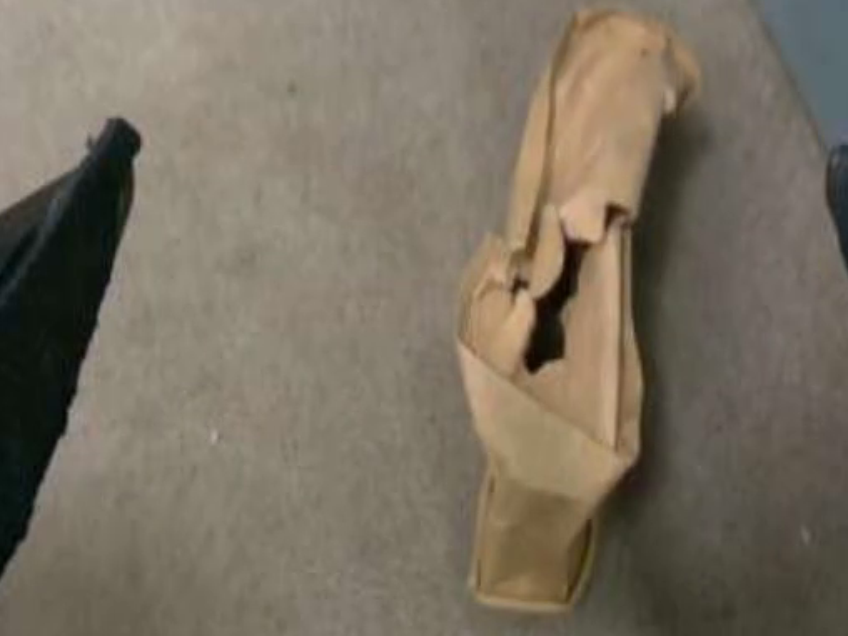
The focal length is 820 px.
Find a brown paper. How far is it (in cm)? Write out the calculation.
Position in the image: (556, 383)
Edge pixels: (461, 293), (631, 320)
Size in pixels = sqrt((631 - 461)**2 + (320 - 293)**2) = 172 px
Real size ~ 5.8 cm
Distance from the camera = focal length * real size / size in pixels = 820 * 5.8 / 172 = 27.7 cm
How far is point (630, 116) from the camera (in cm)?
29.2
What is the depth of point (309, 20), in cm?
43.2
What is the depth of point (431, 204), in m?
0.368
